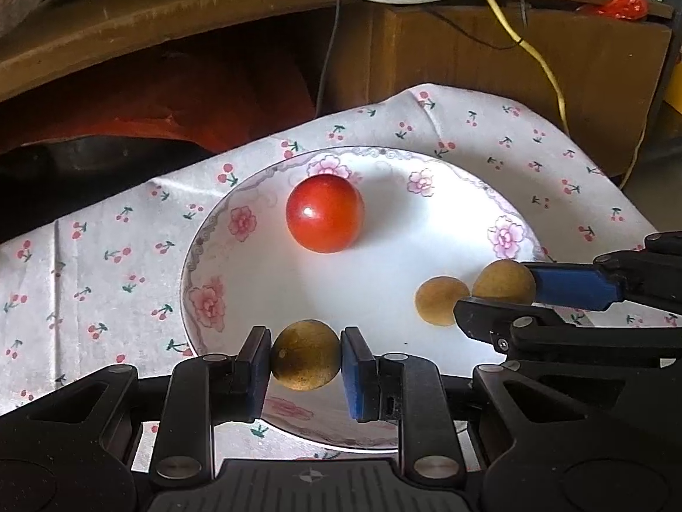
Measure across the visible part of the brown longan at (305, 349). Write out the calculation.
Actual size ≈ 2.4 cm
Edges: (305, 320), (305, 391)
Size in pixels = 391 - 320 = 71 px
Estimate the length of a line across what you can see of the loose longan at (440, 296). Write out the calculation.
Actual size ≈ 2.5 cm
Edges: (427, 323), (451, 277)
Size in pixels = sqrt((451 - 427)^2 + (323 - 277)^2) = 52 px
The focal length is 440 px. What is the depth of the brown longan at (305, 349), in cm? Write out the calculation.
Distance from the camera = focal length * actual size / size in pixels = 440 * 2.4 / 71 = 14.9 cm
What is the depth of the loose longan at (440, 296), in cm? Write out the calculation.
Distance from the camera = focal length * actual size / size in pixels = 440 * 2.5 / 52 = 21.2 cm
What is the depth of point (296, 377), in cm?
13.9
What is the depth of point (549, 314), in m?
0.132
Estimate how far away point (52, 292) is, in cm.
24.2
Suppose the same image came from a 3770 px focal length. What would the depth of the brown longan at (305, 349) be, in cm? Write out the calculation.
Distance from the camera = focal length * actual size / size in pixels = 3770 * 2.4 / 71 = 127.4 cm
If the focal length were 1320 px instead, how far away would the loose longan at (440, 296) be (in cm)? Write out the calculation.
Distance from the camera = focal length * actual size / size in pixels = 1320 * 2.5 / 52 = 63.5 cm
